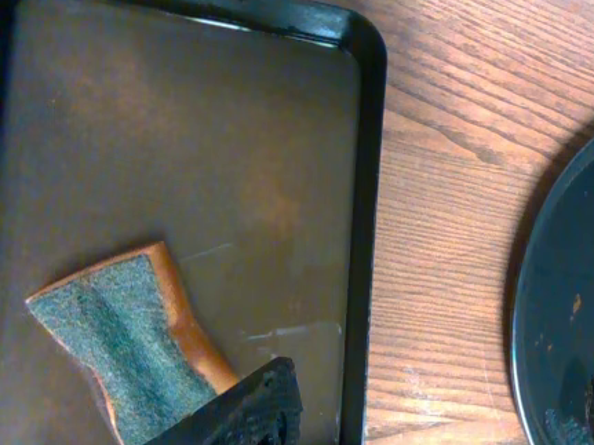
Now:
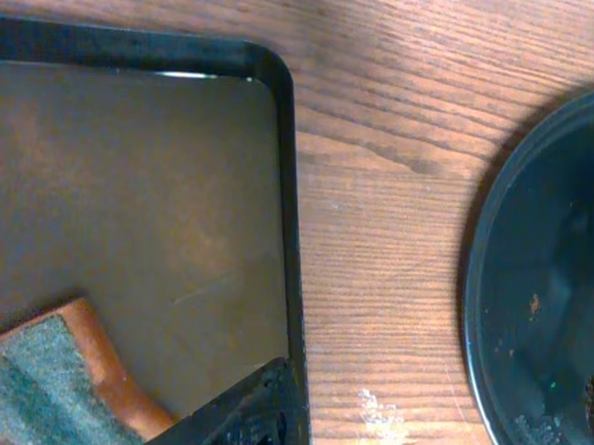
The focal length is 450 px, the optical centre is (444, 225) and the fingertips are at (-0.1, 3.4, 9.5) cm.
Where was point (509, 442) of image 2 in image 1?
[538, 434]
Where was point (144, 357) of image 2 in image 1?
[211, 306]
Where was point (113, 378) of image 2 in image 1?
[184, 322]
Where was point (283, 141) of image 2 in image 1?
[365, 114]
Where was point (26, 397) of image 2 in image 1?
[109, 329]
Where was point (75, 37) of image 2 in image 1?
out of view
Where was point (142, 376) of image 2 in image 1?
[208, 324]
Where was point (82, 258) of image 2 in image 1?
[163, 202]
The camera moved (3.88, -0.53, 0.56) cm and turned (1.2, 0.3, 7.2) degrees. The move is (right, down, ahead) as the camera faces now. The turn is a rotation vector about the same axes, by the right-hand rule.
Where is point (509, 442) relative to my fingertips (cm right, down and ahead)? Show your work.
Match in image 1: (538, 434)
Lens distortion: small
Corrected for the turn = (538, 434) rotated by (-1.2, -0.3, -7.2) degrees = (563, 432)
Disparity in x = 563 − 509 = 54 px
Pixels from centre = 563 − 444 = 119 px
Depth = (focal length × move right − pixels from centre × move ahead) / disparity = (450 × 3.88 − 119 × 0.56) / 54 = (1746 − 66.64) / 54 = 1679.36 / 54 = 31.1 cm
Right of the camera ≈ 4.5 cm
Down from the camera ≈ 15.2 cm
From the fingertips = (right, down, depth) − fingertips = (4.5, 15.2, 31.1) − (-0.1, 3.4, 9.5) = (4.6, 11.8, 21.6) cm
Is that point where the fingertips would close? no
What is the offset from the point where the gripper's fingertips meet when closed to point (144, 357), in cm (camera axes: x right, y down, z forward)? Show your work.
Match in image 1: (211, 306)
Lens distortion: small
Corrected for the turn = (211, 306) rotated by (-1.2, -0.3, -7.2) degrees = (220, 345)
Disparity in x = 220 − 144 = 76 px
Pixels from centre = 220 − 444 = -224 px
Depth = (focal length × move right − pixels from centre × move ahead) / disparity = (450 × 3.88 − (-224) × 0.56) / 76 = (1746 − (-125.44)) / 76 = 1871.44 / 76 = 24.6 cm
Right of the camera ≈ -16.6 cm
Down from the camera ≈ 7.4 cm
From the fingertips = (right, down, depth) − fingertips = (-16.6, 7.4, 24.6) − (-0.1, 3.4, 9.5) = (-16.5, 4.0, 15.1) cm
Is that point where the fingertips would close? no
